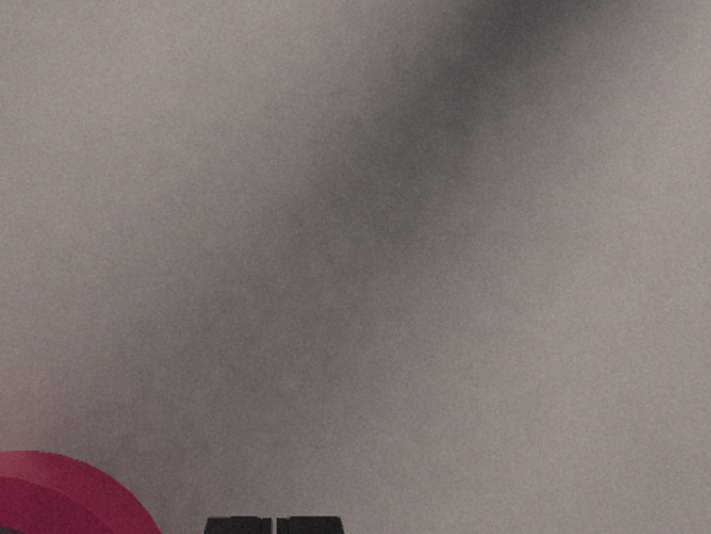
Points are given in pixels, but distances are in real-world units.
The Euclidean distance from pixel (429, 346) to pixel (587, 203) measures 8cm.
The distance from pixel (601, 185) to pixel (486, 424) is 9cm.
The distance separating pixel (571, 112) and pixel (490, 277) is roughly 7cm.
From the lens, pixel (490, 277) is about 27cm away.
The depth of pixel (396, 467) is 26cm.
